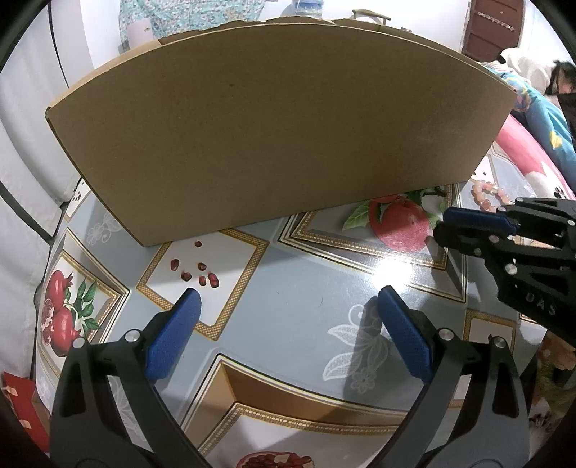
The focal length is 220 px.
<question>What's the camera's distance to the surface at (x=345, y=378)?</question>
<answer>Somewhere near 9.2 cm.</answer>
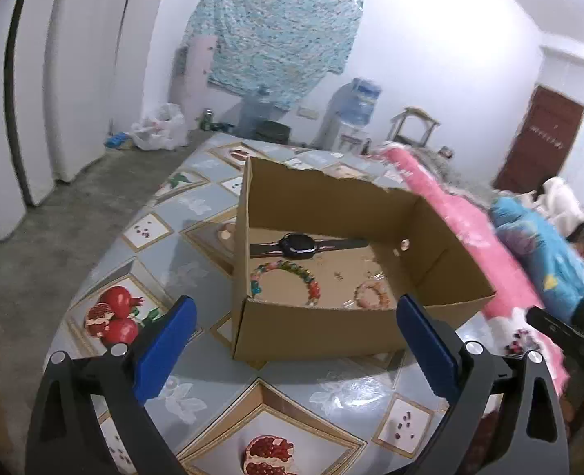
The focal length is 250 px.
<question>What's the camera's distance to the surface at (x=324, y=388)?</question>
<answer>Somewhere near 22.7 cm.</answer>
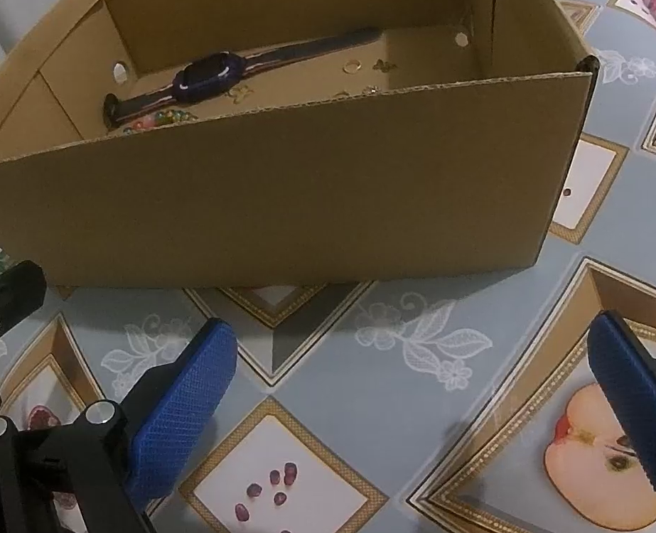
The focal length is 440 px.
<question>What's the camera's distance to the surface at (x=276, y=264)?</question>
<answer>Somewhere near 18.8 cm.</answer>
